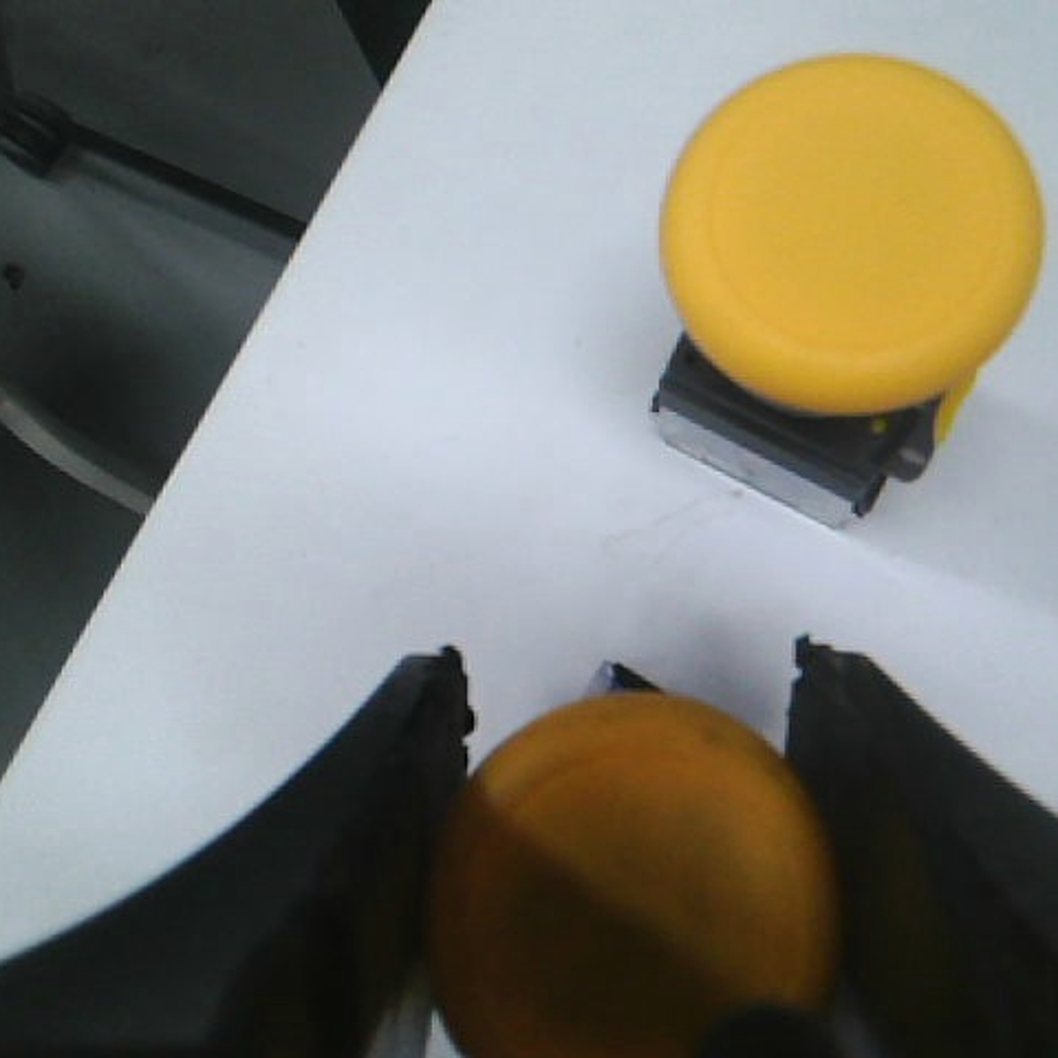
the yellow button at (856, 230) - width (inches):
1.5
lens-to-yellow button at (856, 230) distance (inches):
4.3
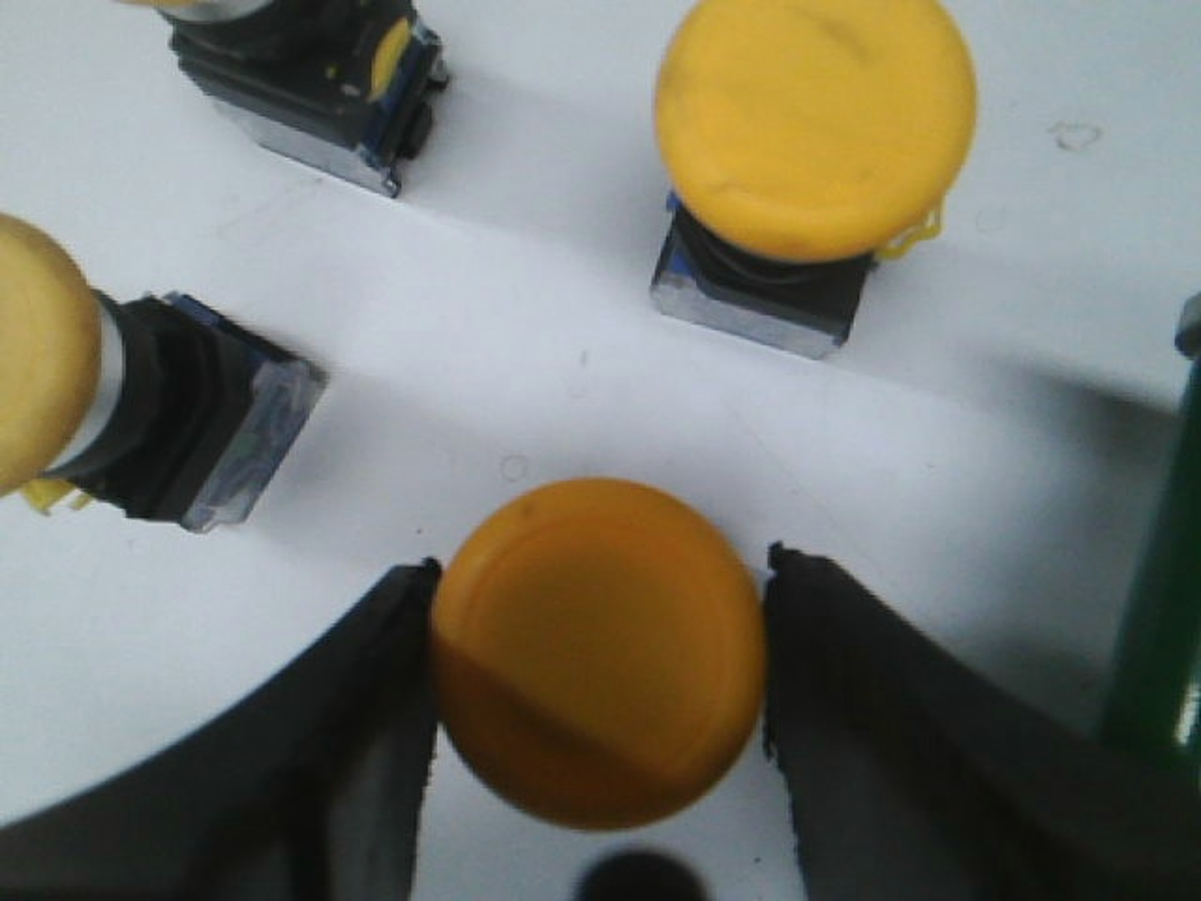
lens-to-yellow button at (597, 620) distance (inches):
4.1
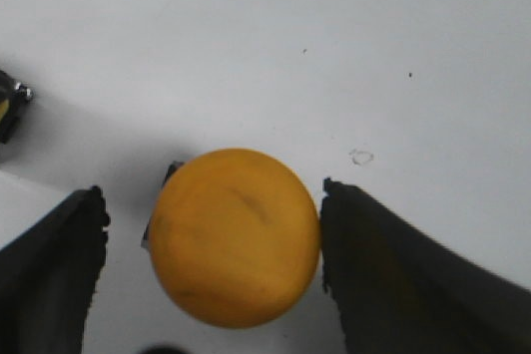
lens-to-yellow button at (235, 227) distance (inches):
4.2
